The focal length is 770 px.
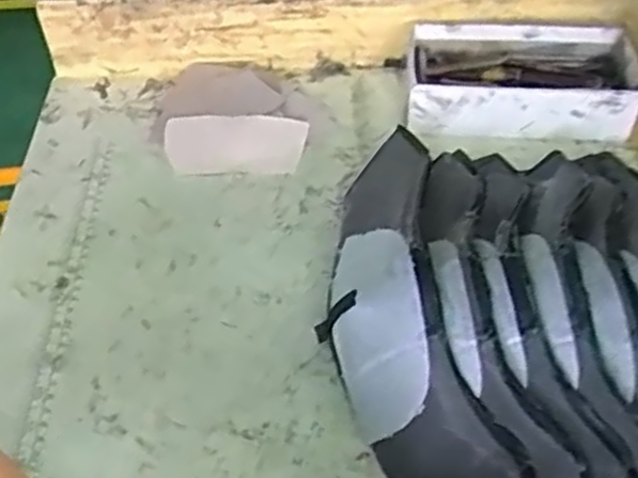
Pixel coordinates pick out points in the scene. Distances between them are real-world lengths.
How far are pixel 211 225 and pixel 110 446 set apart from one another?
19.1 cm

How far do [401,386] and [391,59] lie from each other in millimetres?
361

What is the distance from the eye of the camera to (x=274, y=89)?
68.1cm

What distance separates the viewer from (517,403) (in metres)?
0.451

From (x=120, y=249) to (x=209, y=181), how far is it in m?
0.096

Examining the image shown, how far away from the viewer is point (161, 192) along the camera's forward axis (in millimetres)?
615

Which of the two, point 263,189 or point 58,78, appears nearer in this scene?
point 263,189

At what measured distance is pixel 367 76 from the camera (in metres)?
0.725

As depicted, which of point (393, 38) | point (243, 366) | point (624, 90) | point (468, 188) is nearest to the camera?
point (243, 366)

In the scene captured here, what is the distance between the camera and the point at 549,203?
55.5 cm

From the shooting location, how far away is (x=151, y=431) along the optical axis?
0.477 meters

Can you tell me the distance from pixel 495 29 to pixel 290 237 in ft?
0.912

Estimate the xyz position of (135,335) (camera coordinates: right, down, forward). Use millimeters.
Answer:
(-128, 67, 530)

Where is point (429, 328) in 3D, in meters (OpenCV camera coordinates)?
(0.067, 0.054, 0.468)

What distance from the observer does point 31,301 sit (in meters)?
0.547

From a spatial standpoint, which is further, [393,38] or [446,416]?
[393,38]

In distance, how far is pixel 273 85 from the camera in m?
0.689

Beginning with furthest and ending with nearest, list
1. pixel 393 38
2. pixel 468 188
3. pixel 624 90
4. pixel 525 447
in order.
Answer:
pixel 393 38, pixel 624 90, pixel 468 188, pixel 525 447

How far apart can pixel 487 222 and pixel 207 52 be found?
1.065ft

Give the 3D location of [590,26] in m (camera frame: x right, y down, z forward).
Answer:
(0.240, -0.189, 0.685)

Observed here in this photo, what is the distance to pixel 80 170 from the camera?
640 millimetres

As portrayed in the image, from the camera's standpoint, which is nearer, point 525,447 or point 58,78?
point 525,447

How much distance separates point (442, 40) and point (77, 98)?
0.341 meters
